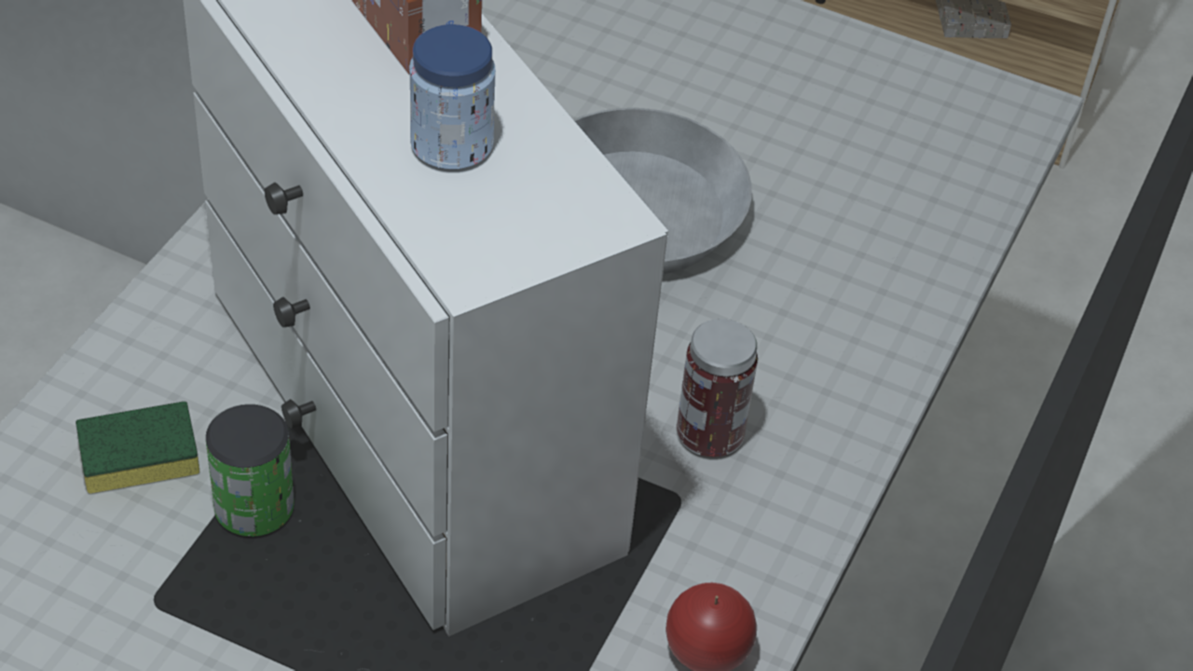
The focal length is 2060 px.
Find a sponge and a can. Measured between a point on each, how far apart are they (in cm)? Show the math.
Sponge: pixel (137, 446), depth ~ 193.0 cm
Can: pixel (250, 470), depth ~ 182.7 cm
Difference in the image plane ~ 12.4 cm
Depth difference = 193.0 - 182.7 = 10.3 cm
Straight-line distance = sqrt(difference in the image plane**2 + depth difference**2) = sqrt(12.4**2 + 10.3**2) = 16.1 cm
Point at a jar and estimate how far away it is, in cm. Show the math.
Position in the image: (717, 388)
Opposite edges: (683, 381), (751, 394)
Span in pixels = sqrt((751 - 683)**2 + (394 - 381)**2) = 69 px
Real span ~ 6.6 cm
Depth = focal length * real span / span in pixels = 2060 * 6.6 / 69 = 197.0 cm
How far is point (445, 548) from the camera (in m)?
1.757
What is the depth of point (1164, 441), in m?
3.191
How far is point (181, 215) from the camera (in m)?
3.180
